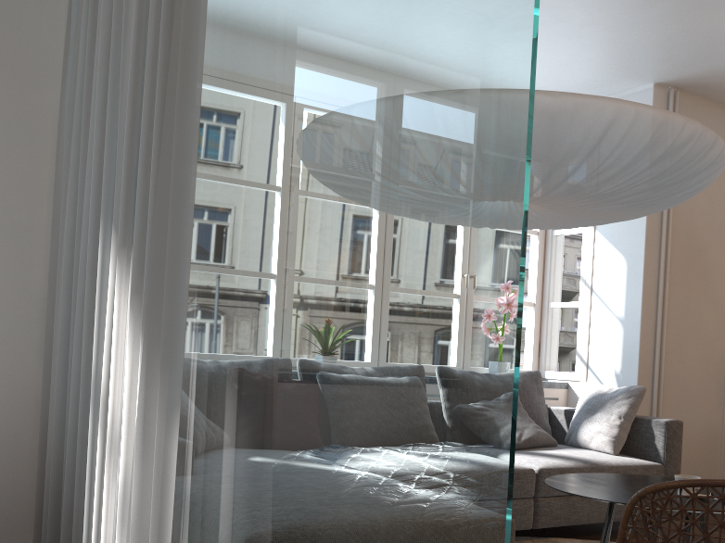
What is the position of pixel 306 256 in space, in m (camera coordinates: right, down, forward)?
(-0.11, -0.03, 1.57)

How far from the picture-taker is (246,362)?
1782 mm

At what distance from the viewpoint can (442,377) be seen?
1143mm

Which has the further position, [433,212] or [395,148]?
[395,148]

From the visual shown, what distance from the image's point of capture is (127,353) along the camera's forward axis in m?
2.15

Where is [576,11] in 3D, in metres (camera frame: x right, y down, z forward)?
(1.13, -1.36, 4.43)

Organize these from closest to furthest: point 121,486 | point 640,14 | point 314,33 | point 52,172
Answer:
point 314,33 → point 121,486 → point 52,172 → point 640,14

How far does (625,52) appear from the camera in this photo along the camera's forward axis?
4920 millimetres

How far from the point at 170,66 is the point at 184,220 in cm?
36

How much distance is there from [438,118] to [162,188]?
0.93m

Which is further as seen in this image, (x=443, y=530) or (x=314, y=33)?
(x=314, y=33)

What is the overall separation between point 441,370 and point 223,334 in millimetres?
882

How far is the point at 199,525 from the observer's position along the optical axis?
195 centimetres

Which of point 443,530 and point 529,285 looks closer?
point 443,530

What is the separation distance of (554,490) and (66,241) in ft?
8.42

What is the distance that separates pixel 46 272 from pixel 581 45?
3.22 m

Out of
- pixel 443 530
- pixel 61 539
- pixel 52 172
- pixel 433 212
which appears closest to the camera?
pixel 443 530

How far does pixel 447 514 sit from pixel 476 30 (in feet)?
2.19

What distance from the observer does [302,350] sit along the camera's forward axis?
154 cm

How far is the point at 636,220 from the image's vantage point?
536cm

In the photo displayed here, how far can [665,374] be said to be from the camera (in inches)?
209

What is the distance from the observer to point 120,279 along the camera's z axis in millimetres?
2305

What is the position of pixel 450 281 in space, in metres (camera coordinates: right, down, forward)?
(0.12, 0.01, 1.15)
